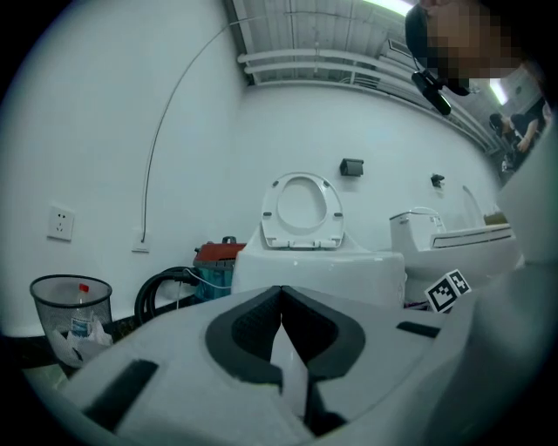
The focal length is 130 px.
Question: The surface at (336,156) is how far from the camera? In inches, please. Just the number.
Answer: 41.1

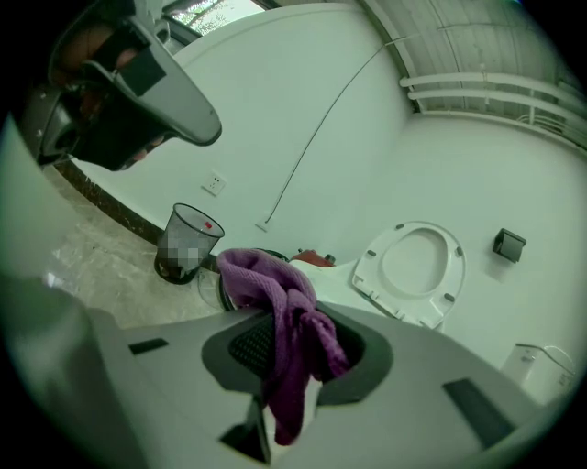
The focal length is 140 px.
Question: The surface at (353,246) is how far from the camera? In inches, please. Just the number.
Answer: 40.5

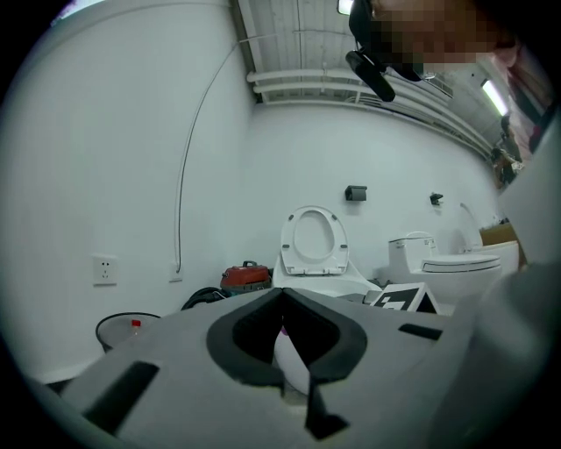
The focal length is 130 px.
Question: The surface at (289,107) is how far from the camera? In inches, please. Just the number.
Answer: 60.6

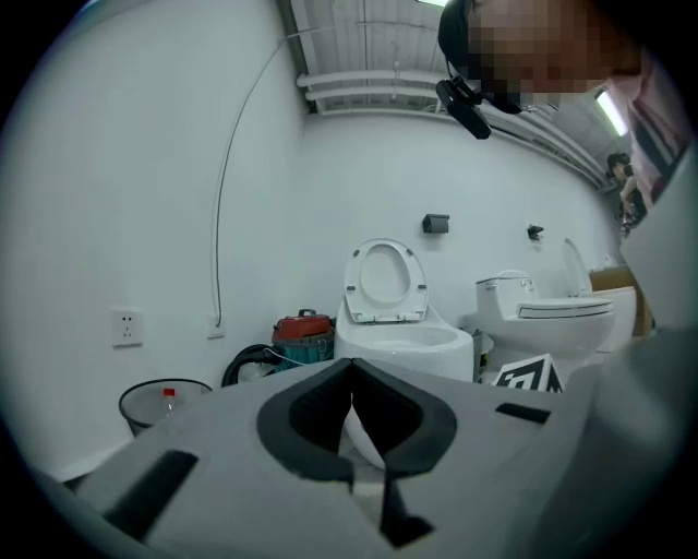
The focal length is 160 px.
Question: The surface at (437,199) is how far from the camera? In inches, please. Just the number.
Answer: 46.2

